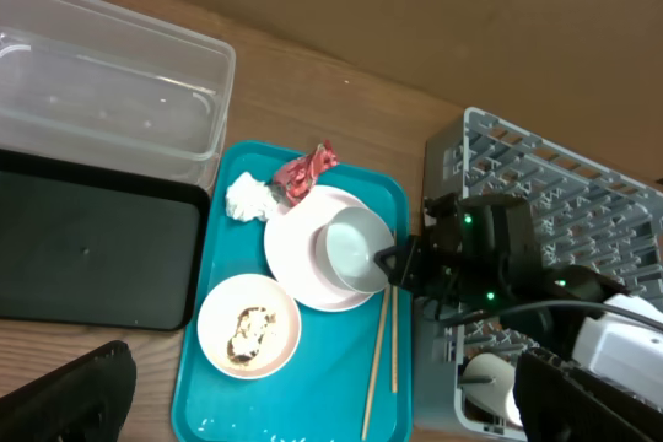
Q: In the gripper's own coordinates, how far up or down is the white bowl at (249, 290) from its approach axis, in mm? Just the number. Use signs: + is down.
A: 219
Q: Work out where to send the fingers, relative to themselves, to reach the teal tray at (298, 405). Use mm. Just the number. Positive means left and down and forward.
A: (34, 349, 272)
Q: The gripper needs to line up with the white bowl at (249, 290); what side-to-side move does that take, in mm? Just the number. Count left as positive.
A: 95
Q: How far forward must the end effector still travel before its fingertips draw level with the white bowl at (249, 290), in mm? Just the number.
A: 334
